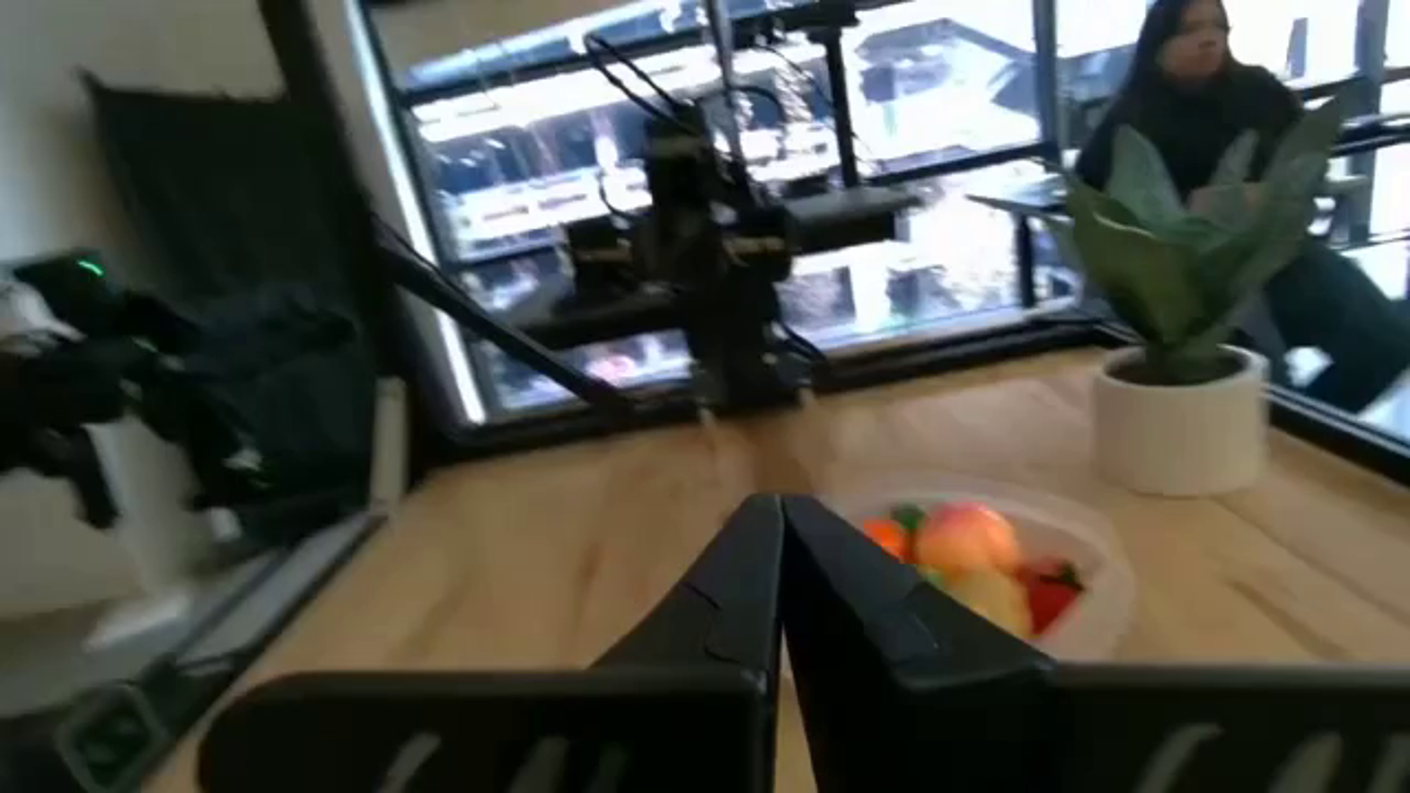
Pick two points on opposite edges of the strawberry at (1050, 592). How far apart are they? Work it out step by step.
Physical size ≈ 2.8 cm
Edges: (1029, 600), (1081, 583)
Size in pixels = √((1081 - 1029)² + (600 - 583)²) = 55 px
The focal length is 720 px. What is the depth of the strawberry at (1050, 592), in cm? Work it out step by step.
Depth = focal length · physical size / size in pixels = 720 · 2.8 / 55 = 36.7 cm
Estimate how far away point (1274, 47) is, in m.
2.26
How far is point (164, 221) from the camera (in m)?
1.12
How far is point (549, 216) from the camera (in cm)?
281.6
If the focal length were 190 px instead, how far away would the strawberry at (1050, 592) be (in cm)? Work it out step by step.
Depth = focal length · physical size / size in pixels = 190 · 2.8 / 55 = 9.7 cm
